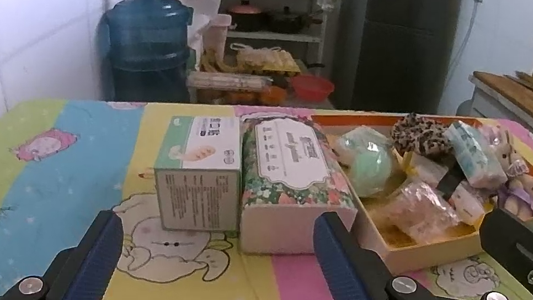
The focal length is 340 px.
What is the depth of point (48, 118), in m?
0.460
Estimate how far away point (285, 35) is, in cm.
203.1
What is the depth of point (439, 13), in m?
1.735
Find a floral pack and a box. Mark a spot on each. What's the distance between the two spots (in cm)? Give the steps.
Floral pack: pixel (291, 180), depth ~ 25.1 cm
Box: pixel (200, 174), depth ~ 25.2 cm
Difference in the image plane ~ 6.8 cm
Depth difference = 25.2 - 25.1 = 0.1 cm
Straight-line distance = sqrt(difference in the image plane**2 + depth difference**2) = sqrt(6.8**2 + 0.1**2) = 6.8 cm
